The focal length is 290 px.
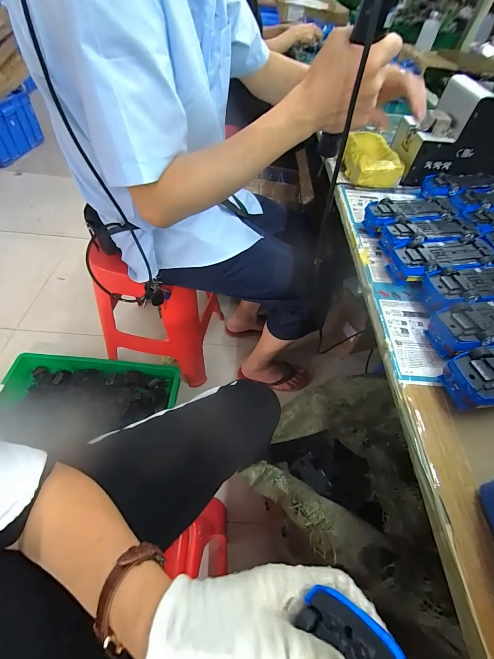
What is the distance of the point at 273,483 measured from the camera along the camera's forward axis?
1.659ft

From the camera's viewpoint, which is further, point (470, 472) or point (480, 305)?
point (480, 305)

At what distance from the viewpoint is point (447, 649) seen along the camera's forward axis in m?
0.34

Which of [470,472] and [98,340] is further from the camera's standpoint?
[98,340]

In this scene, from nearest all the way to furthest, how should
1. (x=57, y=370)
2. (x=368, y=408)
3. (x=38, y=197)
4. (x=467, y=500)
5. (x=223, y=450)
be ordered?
(x=467, y=500), (x=368, y=408), (x=223, y=450), (x=57, y=370), (x=38, y=197)

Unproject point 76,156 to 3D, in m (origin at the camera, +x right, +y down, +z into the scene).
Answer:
(-0.289, -0.293, 0.491)

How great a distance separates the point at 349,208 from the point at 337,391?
339 mm

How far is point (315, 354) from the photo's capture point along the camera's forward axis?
1.19 metres

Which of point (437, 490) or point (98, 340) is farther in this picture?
point (98, 340)

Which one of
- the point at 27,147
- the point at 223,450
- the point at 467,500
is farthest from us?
the point at 27,147

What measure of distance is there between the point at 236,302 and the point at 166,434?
652 mm

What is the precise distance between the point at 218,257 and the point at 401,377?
43.4 centimetres

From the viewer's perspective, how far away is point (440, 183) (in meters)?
0.50

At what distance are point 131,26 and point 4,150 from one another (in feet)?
7.51

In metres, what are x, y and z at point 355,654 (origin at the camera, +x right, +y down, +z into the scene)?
(0.054, 0.161, 0.144)

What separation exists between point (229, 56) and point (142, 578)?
2.659 feet

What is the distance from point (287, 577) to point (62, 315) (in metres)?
1.32

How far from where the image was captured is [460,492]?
0.792ft

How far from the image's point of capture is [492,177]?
0.51 m

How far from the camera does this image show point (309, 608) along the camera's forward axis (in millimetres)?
168

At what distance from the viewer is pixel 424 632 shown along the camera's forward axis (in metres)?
0.35

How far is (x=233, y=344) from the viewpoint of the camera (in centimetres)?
118.9

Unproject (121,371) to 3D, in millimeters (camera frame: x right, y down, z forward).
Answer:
(-442, 149, 1022)
